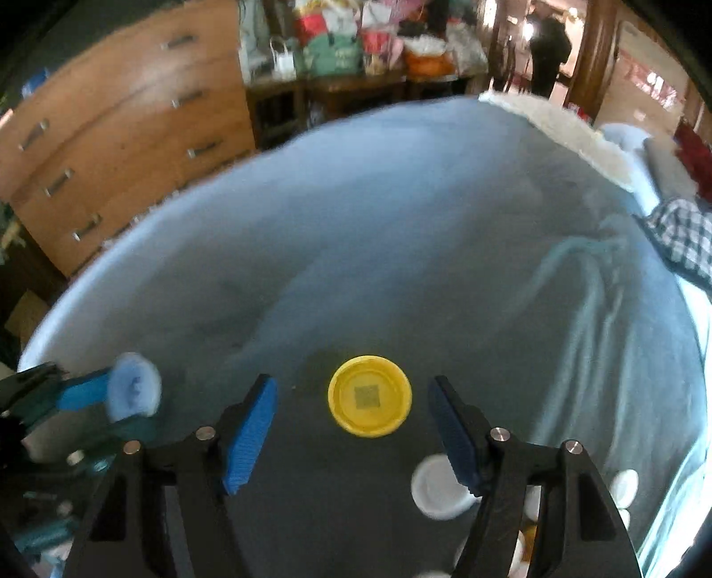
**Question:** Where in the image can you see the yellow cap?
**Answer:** (x=369, y=395)

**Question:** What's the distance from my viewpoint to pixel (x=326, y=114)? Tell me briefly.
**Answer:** Around 78.1 cm.

